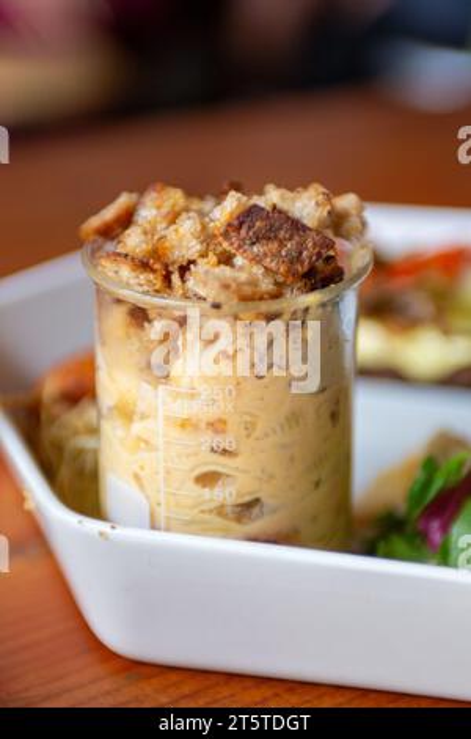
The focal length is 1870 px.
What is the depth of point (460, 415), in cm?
66.4
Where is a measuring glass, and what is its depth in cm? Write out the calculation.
Pixel: (226, 412)
Opposite edges: (98, 356), (349, 466)
Size in the image = √((349 - 98)² + (466 - 356)²) = 274 px
Actual size ≈ 7.6 cm
Depth = focal length × actual size / size in the image = 1870 × 7.6 / 274 = 51.9 cm
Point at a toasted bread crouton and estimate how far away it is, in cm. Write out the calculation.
Pixel: (278, 242)
Opposite edges: (228, 225), (333, 258)
Size in the image = √((333 - 228)² + (258 - 225)²) = 110 px
Actual size ≈ 2.9 cm
Depth = focal length × actual size / size in the image = 1870 × 2.9 / 110 = 49.3 cm
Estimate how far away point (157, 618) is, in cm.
52.4
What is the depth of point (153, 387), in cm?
51.8
